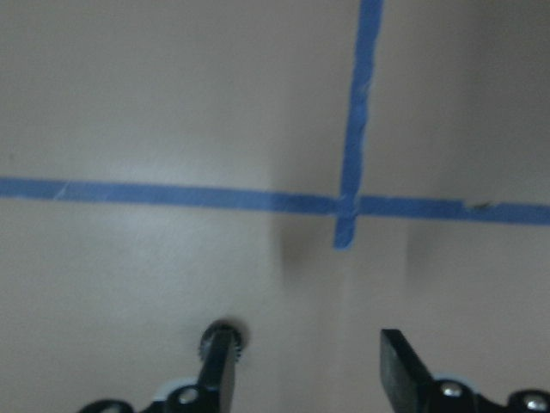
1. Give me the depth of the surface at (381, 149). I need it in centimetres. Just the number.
18.7
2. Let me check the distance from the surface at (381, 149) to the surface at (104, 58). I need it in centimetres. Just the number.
13.4
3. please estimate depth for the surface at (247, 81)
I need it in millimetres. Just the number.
182
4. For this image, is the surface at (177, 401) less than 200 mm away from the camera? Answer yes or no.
Yes
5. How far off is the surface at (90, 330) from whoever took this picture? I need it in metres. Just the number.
0.216
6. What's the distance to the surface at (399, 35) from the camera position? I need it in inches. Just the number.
6.9
